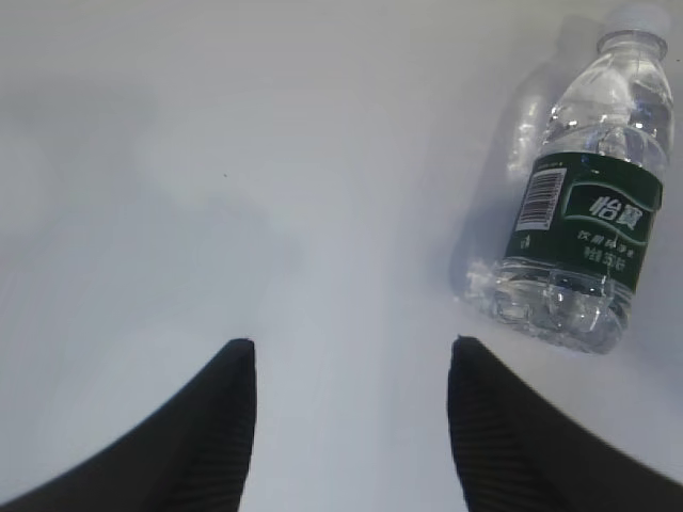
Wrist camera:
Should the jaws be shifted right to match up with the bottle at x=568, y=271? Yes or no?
Yes.

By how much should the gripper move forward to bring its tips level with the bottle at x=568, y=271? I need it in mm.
111

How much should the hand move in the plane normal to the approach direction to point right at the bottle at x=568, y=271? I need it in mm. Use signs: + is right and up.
(97, -24)

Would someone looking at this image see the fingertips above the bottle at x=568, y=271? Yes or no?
No.

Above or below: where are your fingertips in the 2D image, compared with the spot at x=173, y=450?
Above.

